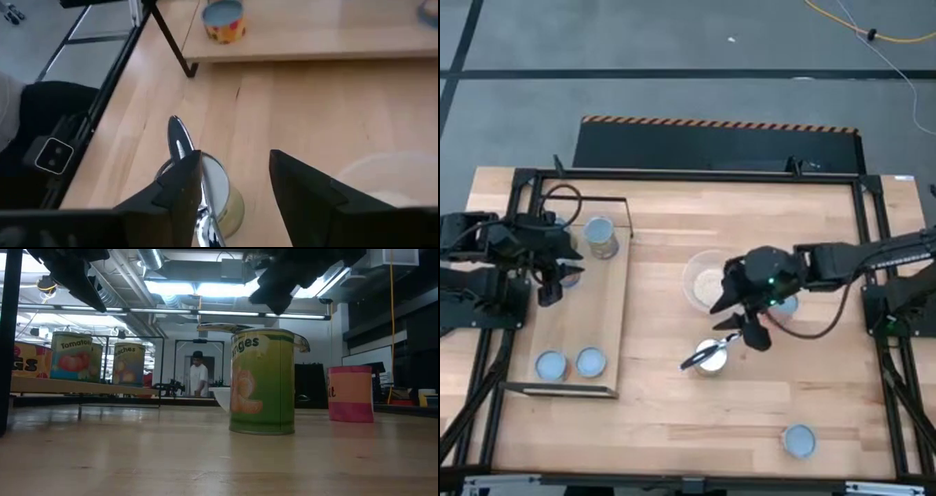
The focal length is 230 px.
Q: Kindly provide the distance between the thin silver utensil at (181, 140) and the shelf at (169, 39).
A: about 18.0 centimeters
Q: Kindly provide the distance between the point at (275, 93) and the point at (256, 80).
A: about 3.8 centimeters
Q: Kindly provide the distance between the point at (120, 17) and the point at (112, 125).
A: about 190.3 centimeters
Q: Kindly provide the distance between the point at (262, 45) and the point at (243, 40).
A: about 3.0 centimeters
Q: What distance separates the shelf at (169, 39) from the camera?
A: about 31.3 centimeters
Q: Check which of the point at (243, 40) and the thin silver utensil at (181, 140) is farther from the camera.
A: the point at (243, 40)
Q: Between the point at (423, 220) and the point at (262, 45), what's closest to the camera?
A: the point at (423, 220)
